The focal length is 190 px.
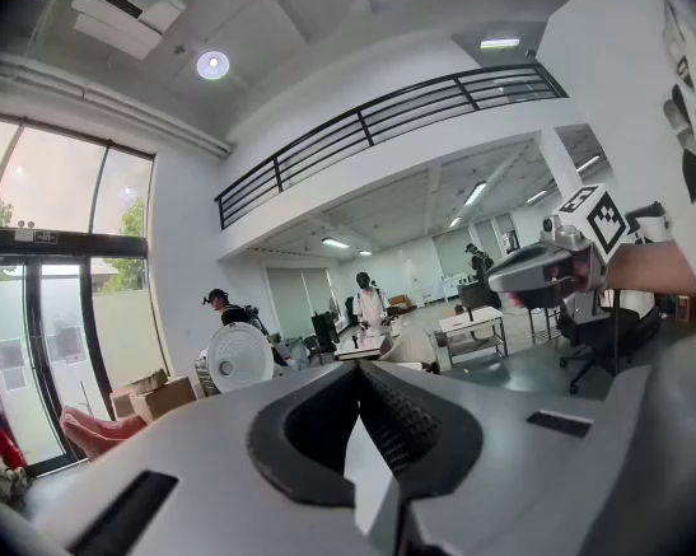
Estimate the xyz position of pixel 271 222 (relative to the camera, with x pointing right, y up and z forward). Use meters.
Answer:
(-1.114, 0.806, 2.627)

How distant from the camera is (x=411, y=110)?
1.99 m

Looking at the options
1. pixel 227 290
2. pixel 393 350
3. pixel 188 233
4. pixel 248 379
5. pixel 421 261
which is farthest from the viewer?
pixel 421 261

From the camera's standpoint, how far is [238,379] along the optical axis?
0.55 metres

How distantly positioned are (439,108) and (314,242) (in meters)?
3.74

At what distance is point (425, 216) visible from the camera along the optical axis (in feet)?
14.57

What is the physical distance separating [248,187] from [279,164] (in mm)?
763

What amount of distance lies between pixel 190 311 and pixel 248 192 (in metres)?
2.19

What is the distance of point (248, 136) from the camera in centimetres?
306.9

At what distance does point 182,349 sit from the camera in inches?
87.70

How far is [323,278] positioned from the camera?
6497 millimetres

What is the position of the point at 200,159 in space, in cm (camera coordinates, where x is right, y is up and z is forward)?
(-310.8, 241.9, 303.4)

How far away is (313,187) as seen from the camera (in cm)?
235.0

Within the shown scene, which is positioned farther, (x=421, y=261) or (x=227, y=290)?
(x=421, y=261)

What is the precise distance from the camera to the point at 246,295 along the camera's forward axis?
11.735ft

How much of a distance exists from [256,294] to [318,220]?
6.915ft

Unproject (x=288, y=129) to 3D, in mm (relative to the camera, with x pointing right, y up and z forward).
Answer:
(-1062, 2568, 2730)

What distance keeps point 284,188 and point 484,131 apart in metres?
2.86

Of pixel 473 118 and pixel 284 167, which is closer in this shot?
pixel 473 118

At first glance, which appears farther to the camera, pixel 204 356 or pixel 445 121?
pixel 204 356

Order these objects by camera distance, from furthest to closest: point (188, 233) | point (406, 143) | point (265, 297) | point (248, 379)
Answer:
1. point (265, 297)
2. point (188, 233)
3. point (406, 143)
4. point (248, 379)

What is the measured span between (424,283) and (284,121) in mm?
5431

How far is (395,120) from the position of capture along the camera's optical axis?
2.10 meters
